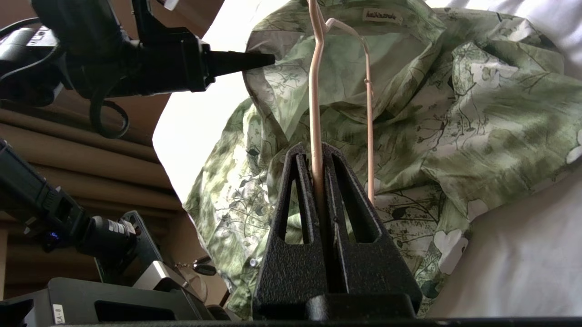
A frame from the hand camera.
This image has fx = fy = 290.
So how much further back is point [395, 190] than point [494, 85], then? 57 millimeters more distance.
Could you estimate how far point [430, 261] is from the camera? The depth is 321 millimeters.
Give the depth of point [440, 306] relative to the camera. Maybe 301 millimeters.
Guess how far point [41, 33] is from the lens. 289 millimeters.
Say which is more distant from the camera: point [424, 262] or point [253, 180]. The farther one is point [253, 180].
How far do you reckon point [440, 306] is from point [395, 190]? 132 millimeters
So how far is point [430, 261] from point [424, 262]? Roughly 6 millimeters.
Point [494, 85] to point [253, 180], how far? Around 373 millimeters.
